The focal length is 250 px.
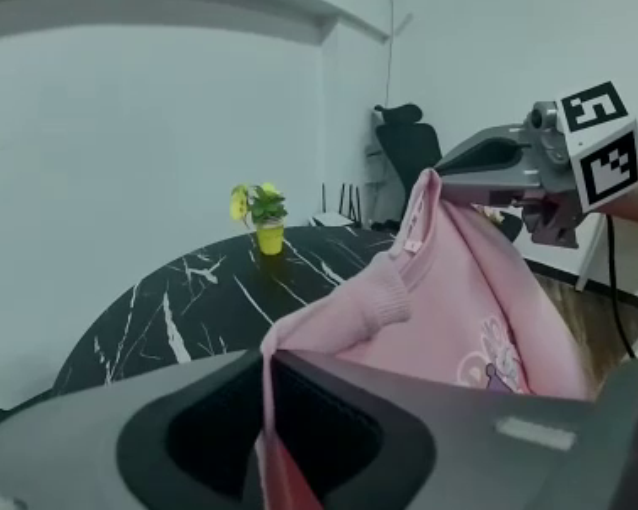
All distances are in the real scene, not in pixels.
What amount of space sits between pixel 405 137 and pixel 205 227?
128.4 cm

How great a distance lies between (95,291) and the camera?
575 millimetres

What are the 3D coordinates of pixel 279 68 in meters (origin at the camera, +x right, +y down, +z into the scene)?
(-0.136, -0.783, 0.897)

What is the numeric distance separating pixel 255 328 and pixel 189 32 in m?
0.861

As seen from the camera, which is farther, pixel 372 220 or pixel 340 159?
pixel 372 220

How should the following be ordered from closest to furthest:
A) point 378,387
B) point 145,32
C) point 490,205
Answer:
point 378,387 < point 490,205 < point 145,32

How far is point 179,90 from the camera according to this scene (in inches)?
23.51

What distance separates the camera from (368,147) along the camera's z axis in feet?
5.303

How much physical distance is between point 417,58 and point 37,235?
2.115 m

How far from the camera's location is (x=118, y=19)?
0.362 meters

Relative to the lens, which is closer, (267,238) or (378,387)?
(378,387)

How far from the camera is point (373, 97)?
1470 mm

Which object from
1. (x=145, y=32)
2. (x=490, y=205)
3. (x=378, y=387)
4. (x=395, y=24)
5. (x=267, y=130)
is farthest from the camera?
(x=395, y=24)

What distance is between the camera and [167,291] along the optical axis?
437 mm

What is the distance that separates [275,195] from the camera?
49.6 cm

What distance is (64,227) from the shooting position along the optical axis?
1.483 feet

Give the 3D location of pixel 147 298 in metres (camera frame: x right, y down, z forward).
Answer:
(-0.321, 0.091, 0.415)

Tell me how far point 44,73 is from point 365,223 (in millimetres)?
1921

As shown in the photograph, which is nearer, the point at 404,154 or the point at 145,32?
the point at 145,32

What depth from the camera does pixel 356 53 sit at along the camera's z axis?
1.187 m

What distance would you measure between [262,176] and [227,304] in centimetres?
74.5

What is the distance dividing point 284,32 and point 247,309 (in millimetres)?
1121

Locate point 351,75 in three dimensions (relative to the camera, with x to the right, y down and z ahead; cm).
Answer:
(22.0, -97.3, 122.0)
